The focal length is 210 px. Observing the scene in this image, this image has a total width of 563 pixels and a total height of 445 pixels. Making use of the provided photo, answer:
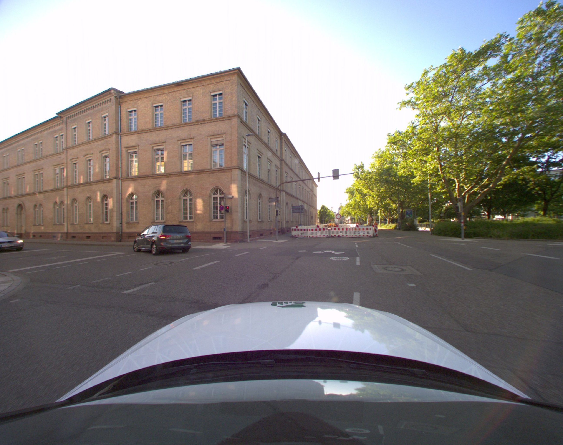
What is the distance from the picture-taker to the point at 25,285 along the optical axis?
5977 mm

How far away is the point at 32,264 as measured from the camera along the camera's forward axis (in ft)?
31.0

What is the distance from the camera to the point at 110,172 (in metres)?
20.1

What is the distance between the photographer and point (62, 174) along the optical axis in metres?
24.9

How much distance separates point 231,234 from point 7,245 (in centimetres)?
1405

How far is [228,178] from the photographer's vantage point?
17031 mm

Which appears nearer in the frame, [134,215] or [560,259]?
[560,259]

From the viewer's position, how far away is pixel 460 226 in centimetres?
1920

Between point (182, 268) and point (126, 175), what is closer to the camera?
point (182, 268)

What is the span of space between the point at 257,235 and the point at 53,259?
524 inches

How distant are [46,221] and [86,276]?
98.7ft

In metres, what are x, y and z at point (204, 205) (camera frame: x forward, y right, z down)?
(17.56, -6.75, -1.29)

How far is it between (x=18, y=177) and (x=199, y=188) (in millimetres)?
32785

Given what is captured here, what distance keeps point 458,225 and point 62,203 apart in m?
42.5

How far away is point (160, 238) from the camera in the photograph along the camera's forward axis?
10.3 m

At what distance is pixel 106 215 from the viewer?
21.1 metres

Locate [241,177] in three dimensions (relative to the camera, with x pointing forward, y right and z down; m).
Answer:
(17.41, -3.63, -3.55)

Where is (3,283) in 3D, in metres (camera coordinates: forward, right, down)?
(6.17, -8.26, 1.79)

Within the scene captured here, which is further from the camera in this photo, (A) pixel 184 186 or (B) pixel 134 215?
(B) pixel 134 215

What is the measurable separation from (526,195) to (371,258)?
2850 centimetres

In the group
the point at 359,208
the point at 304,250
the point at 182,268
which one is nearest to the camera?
the point at 182,268

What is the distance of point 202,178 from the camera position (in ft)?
58.0

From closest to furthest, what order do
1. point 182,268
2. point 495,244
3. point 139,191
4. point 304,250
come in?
point 182,268 < point 304,250 < point 495,244 < point 139,191
